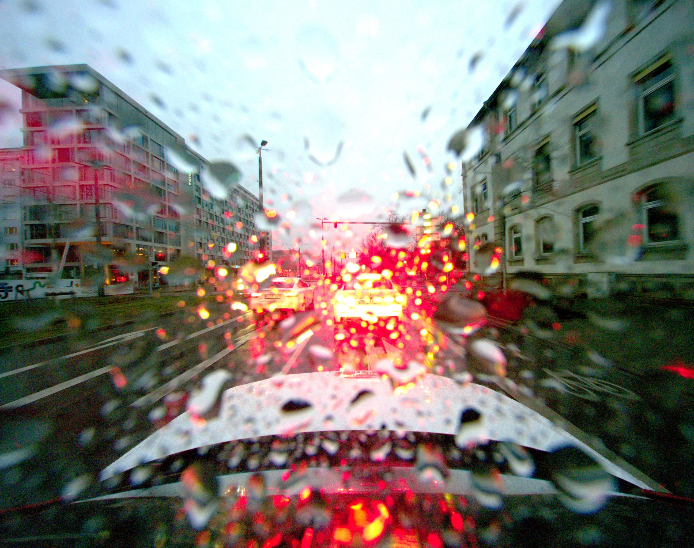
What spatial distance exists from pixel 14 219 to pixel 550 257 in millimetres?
81135

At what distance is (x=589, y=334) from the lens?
18.4 ft

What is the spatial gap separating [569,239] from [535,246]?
2.24 metres

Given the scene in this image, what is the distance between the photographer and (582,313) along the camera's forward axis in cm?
770

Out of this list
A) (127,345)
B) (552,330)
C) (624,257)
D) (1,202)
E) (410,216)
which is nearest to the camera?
(127,345)

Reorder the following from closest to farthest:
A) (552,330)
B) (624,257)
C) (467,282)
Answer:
(552,330)
(624,257)
(467,282)

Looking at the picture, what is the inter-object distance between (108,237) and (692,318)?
2414 inches

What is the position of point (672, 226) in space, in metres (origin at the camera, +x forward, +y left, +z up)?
(7.89, -9.74, 1.38)

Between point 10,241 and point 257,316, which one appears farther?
point 10,241

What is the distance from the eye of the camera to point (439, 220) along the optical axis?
19.5 m

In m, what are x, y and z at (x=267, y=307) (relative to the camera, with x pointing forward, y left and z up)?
(8.59, 2.80, -1.14)

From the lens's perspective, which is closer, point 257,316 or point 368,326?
point 368,326

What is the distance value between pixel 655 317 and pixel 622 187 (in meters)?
5.28

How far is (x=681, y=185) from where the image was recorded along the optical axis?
24.7 ft

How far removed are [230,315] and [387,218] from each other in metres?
13.9

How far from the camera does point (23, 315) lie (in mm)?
12217

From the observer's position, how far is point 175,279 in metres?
54.1

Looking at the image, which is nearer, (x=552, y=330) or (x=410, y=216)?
(x=552, y=330)

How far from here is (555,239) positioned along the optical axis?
40.9ft

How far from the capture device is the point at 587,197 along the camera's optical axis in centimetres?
1058

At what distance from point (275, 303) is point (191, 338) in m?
2.74

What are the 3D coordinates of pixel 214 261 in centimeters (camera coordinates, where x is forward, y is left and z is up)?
(7114, 3779, 303)

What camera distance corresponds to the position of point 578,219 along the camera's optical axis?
11180 mm
